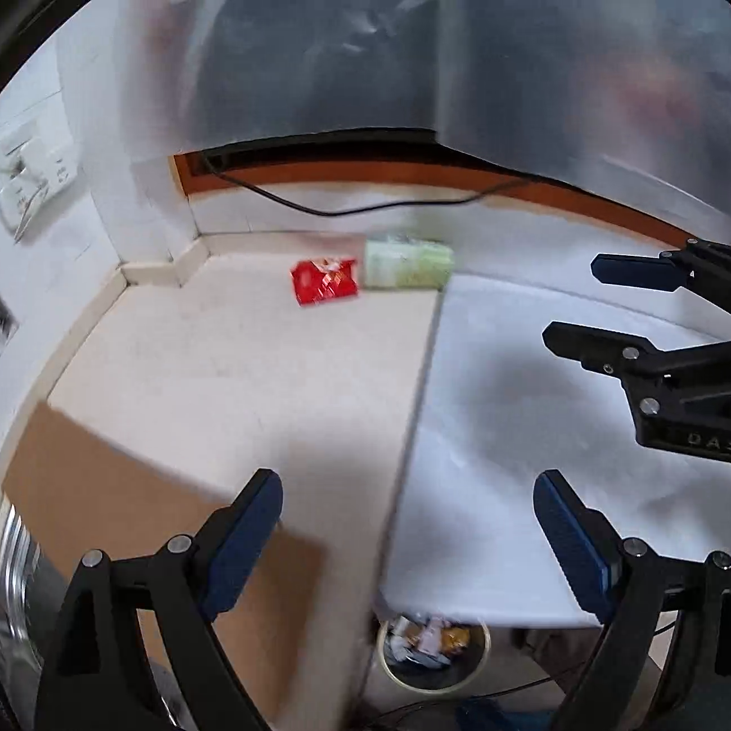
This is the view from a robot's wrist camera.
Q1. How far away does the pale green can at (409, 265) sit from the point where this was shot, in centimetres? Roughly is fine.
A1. 37 cm

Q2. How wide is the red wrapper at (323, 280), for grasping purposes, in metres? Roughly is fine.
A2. 0.08 m

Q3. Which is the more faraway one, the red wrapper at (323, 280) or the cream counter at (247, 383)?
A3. The red wrapper

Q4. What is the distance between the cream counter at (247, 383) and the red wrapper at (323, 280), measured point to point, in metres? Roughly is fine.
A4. 0.16 m

